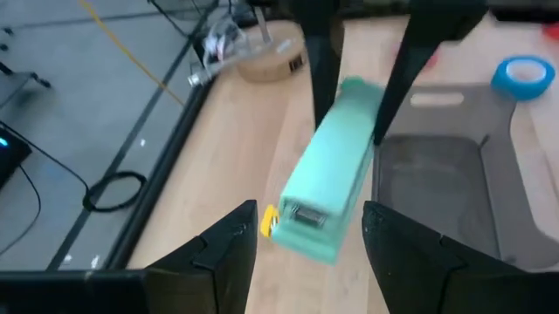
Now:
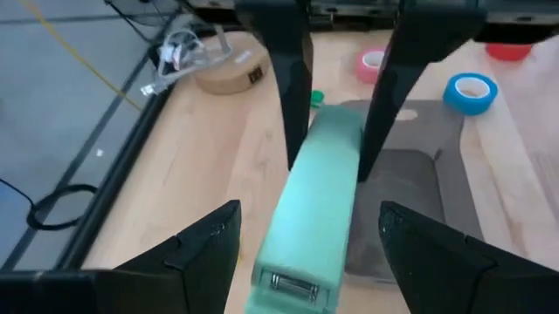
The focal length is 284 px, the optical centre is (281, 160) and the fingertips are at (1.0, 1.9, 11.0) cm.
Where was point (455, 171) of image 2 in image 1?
[503, 156]
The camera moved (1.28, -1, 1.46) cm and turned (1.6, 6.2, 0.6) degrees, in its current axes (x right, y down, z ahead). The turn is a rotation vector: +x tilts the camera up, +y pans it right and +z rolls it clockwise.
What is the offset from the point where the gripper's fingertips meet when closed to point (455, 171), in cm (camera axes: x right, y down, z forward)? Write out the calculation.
Same point in image 1: (503, 156)
Lens distortion: small
With the camera's turn undone = (503, 156) rotated by (-1.6, -6.2, -0.6) degrees = (457, 162)
Shift in y = 162 − 171 = -9 px, too small to triangulate
Depth by eye ≈ 30.5 cm
Right of the camera ≈ 18.9 cm
Down from the camera ≈ 1.2 cm
From the fingertips = (right, down, depth) − fingertips = (18.9, 1.2, 30.5) − (1.0, 1.9, 11.0) = (17.9, -0.7, 19.5) cm
Between the fingers? no
